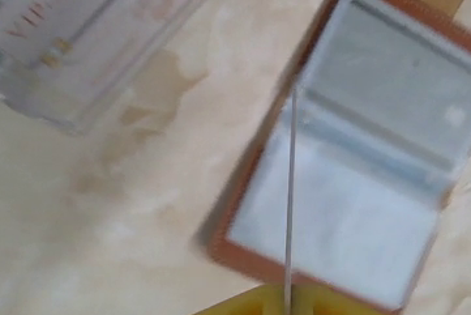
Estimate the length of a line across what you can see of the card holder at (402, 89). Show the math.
True span ≈ 10.3 cm
Opposite edges: (271, 109), (447, 202)
Span in pixels = √((447 − 271)² + (202 − 109)²) = 199 px
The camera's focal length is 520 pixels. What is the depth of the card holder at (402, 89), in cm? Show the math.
Depth = focal length × true span / span in pixels = 520 × 10.3 / 199 = 26.9 cm
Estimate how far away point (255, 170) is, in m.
0.241
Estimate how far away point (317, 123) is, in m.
0.242
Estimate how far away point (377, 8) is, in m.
0.252
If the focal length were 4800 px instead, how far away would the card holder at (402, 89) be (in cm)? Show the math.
Depth = focal length × true span / span in pixels = 4800 × 10.3 / 199 = 248.4 cm
